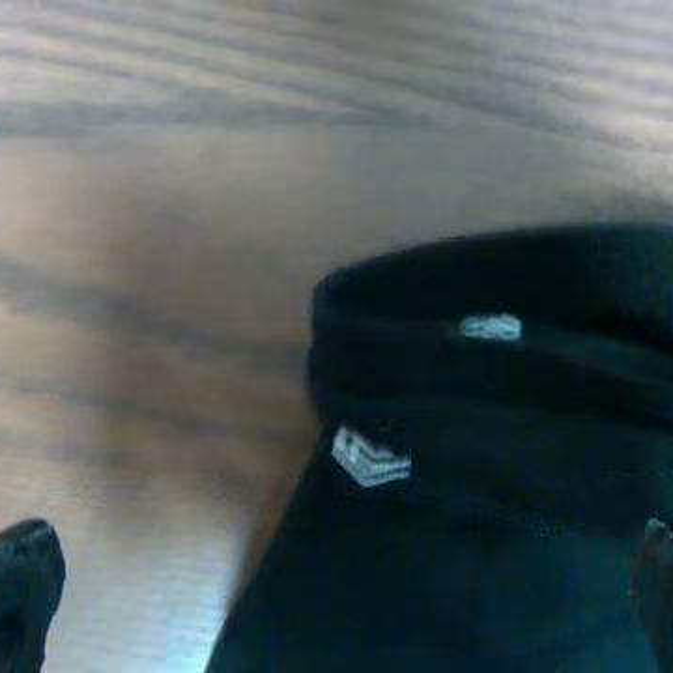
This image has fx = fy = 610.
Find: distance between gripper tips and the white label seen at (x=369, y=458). Roughly 4.1 cm
